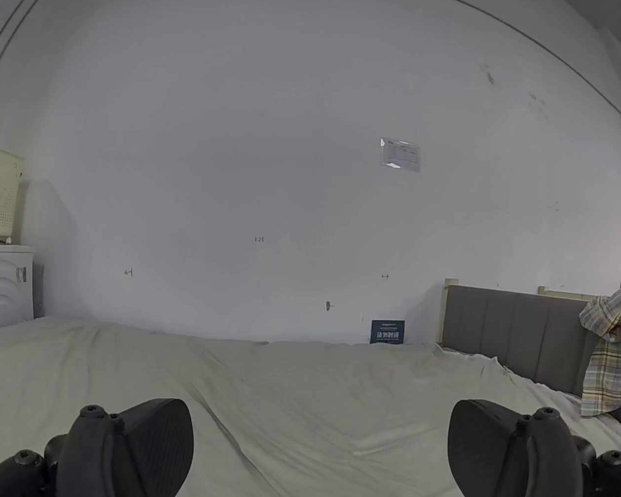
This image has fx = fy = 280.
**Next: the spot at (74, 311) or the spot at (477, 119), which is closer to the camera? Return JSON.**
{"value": "spot at (74, 311)"}

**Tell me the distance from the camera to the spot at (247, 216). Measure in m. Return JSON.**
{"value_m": 1.26}

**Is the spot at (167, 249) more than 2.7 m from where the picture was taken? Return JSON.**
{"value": false}

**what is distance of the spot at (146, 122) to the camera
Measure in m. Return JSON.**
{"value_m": 1.23}

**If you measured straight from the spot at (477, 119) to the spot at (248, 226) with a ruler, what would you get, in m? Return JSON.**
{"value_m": 1.51}

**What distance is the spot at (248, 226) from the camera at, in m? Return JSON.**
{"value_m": 1.26}

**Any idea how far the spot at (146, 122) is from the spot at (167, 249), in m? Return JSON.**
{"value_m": 0.69}

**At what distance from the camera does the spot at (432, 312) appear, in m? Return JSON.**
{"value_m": 1.34}

